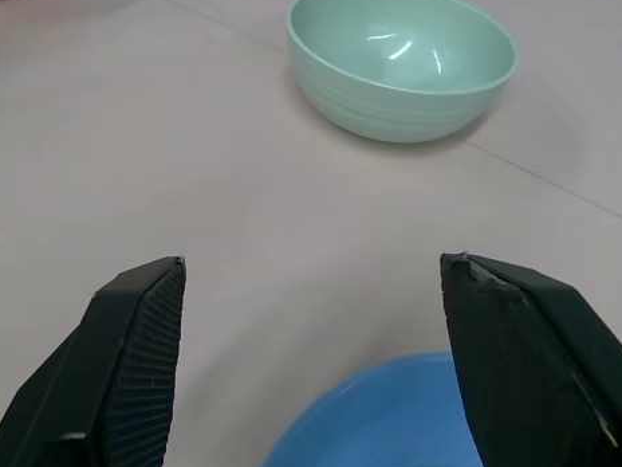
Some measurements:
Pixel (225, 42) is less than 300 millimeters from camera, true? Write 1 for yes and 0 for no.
0
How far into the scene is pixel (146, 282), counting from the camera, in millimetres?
79 millimeters
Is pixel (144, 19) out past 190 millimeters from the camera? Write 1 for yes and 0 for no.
1
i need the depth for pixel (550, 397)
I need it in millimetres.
67 millimeters
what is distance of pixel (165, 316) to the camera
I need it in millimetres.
85 millimeters
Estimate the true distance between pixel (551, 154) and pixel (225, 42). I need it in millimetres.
235 millimeters
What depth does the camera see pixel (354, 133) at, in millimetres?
309 millimeters
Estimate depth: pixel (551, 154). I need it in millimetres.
340 millimeters
